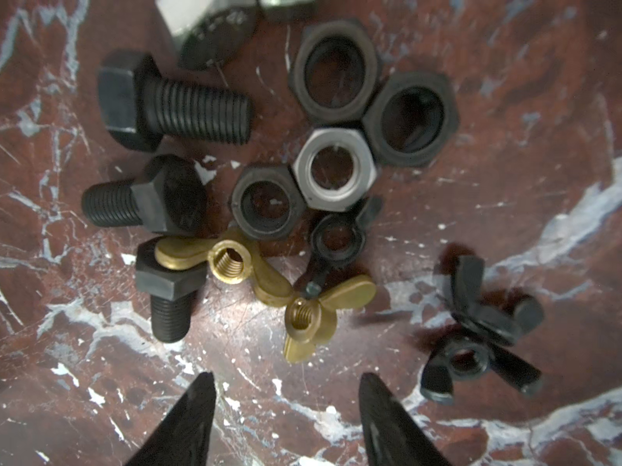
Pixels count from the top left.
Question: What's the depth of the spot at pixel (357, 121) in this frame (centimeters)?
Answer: Roughly 7.9 cm.

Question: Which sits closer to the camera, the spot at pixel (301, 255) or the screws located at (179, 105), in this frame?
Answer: I'd say the screws located at (179, 105).

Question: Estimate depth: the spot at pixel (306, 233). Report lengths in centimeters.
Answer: 10.2 cm.

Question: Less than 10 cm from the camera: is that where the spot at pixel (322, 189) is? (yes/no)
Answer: yes

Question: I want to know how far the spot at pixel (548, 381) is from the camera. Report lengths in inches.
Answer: Estimated at 4.8 in.

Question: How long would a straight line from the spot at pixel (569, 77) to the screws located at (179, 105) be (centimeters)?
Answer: They're about 11.3 cm apart.

